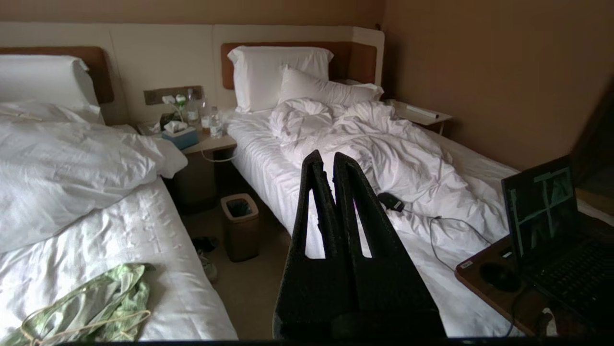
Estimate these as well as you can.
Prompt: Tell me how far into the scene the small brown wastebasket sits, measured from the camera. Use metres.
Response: ~1.63 m

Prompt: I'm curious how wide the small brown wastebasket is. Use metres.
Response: ~0.19 m

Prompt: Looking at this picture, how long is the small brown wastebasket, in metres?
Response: ~0.39 m

